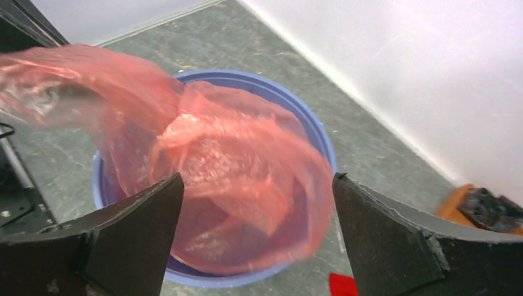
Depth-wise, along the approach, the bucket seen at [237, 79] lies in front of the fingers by 20.0cm.
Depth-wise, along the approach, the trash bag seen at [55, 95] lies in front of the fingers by 4.6cm.
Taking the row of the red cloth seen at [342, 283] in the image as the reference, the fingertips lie above it.
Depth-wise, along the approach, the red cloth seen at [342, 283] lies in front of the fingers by 3.1cm.
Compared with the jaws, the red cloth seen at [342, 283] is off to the right.
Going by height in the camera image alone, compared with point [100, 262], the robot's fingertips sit higher.
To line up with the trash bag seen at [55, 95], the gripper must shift left.
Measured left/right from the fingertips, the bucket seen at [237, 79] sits 2.8cm left.
